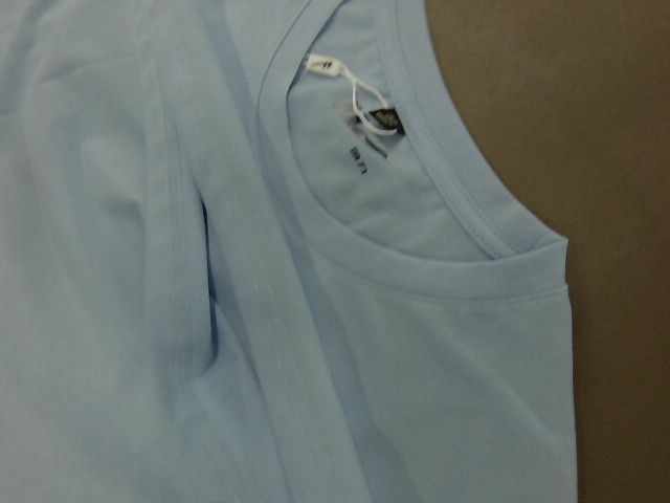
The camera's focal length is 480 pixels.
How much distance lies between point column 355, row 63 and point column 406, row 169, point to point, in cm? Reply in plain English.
Straight-line distance, point column 355, row 63 to point column 406, row 169: 5.9 cm.
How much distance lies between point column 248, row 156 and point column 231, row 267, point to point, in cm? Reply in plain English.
Straight-line distance, point column 248, row 156 to point column 231, row 267: 5.8 cm.
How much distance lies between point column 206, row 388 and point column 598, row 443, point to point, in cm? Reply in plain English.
Straight-line distance, point column 206, row 388 to point column 598, row 443: 17.2 cm.
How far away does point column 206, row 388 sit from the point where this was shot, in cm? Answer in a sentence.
The range from the camera to point column 206, row 388 is 23.5 cm.
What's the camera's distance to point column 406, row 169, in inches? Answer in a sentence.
The z-distance from the camera to point column 406, row 169 is 8.8 in.
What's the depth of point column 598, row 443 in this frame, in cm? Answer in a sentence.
From the lens, point column 598, row 443 is about 18.7 cm away.
